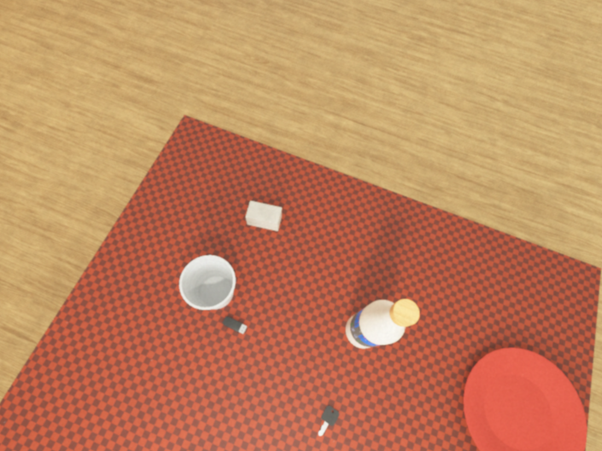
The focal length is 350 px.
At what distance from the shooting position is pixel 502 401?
588 millimetres

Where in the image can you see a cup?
(207,283)

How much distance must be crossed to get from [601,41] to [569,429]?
7.885 feet

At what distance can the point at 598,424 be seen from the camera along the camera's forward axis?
131.1 centimetres

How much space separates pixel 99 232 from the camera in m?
1.476

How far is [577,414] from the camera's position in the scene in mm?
574

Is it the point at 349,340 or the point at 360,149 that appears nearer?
the point at 349,340

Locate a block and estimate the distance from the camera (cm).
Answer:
(264,216), 65.0 cm

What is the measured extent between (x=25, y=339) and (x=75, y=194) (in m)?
0.611

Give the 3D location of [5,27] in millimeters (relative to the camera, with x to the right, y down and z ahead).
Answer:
(-1556, -1043, 1860)

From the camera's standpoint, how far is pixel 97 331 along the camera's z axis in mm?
596

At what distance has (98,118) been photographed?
1.683m

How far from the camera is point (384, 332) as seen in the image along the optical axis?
0.459m

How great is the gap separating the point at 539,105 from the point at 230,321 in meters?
2.010

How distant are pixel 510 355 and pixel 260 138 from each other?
137.9 cm

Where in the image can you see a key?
[329, 418]

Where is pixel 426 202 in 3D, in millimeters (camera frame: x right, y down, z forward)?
(569, -105, 1616)

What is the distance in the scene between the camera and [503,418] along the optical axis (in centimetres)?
57.9

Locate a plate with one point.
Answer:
(525, 416)
